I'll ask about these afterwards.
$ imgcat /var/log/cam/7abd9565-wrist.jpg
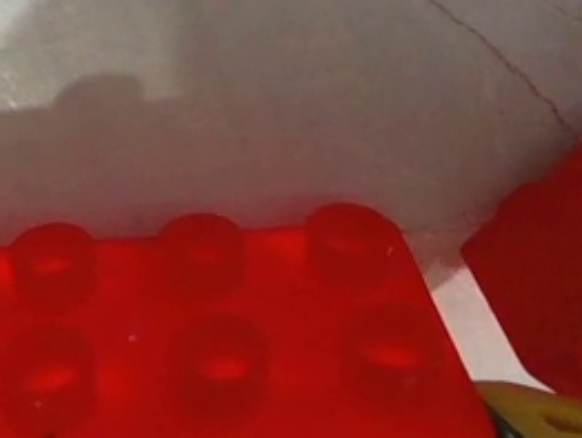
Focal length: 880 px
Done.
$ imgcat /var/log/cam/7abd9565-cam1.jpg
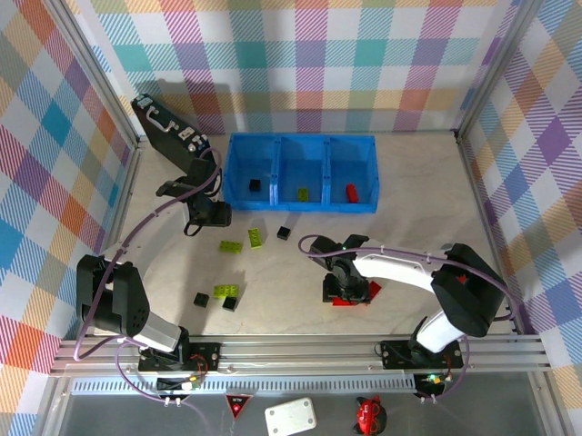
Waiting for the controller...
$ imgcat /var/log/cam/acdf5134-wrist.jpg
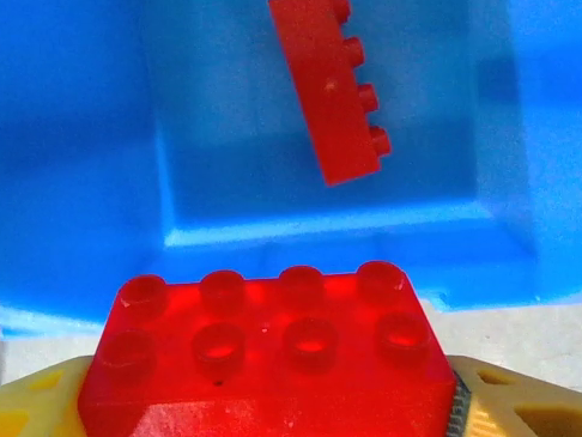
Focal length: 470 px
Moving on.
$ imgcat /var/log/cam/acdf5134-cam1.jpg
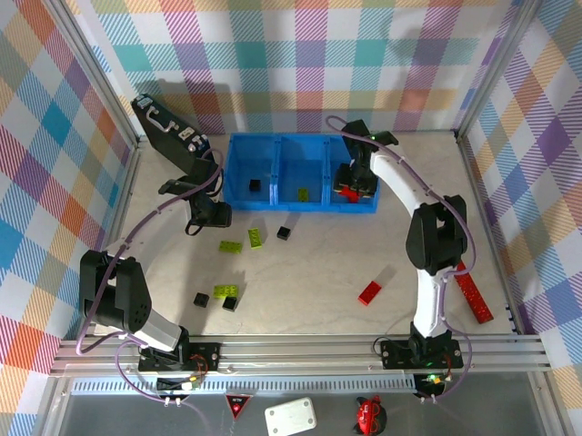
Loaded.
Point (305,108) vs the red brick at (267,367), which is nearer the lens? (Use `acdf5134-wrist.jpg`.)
the red brick at (267,367)

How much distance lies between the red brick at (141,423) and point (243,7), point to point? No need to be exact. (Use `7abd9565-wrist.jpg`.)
4cm

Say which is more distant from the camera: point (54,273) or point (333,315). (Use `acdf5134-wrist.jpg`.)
point (54,273)

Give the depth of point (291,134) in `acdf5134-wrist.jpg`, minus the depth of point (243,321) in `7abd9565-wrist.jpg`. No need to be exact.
10cm

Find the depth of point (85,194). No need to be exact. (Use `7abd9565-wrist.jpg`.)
10cm

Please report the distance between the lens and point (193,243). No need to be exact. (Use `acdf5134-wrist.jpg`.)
20cm

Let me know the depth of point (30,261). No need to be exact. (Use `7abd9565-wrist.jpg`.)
9cm

